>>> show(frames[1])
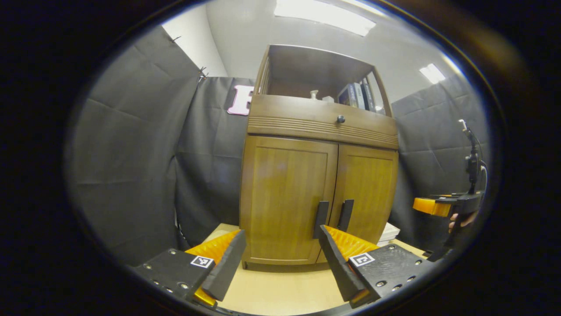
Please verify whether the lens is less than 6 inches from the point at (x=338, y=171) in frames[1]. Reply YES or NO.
NO
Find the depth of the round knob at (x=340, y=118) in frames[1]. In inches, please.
12.4 inches
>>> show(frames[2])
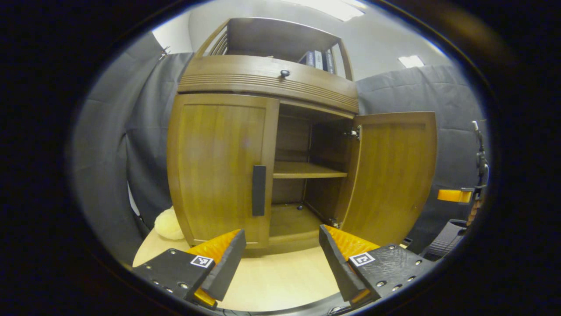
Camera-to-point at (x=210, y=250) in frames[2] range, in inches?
3.1 inches
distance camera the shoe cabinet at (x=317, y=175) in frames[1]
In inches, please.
12.7 inches
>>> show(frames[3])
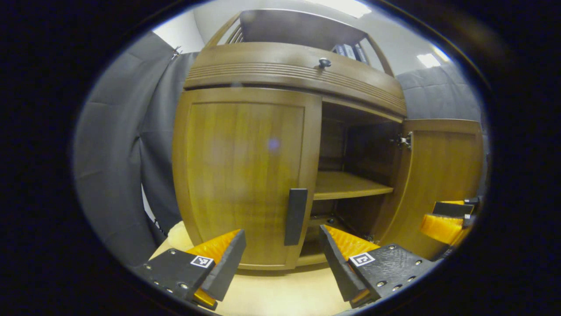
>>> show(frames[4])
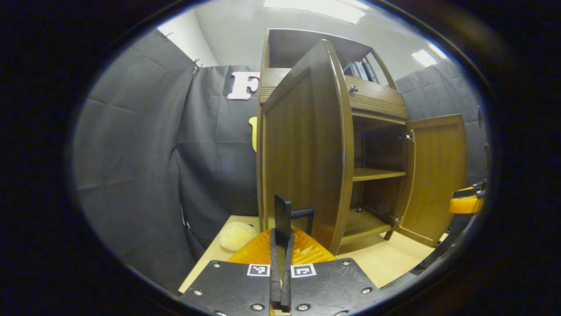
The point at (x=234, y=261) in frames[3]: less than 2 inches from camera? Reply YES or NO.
NO
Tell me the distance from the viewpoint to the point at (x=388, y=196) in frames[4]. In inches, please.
10.4 inches
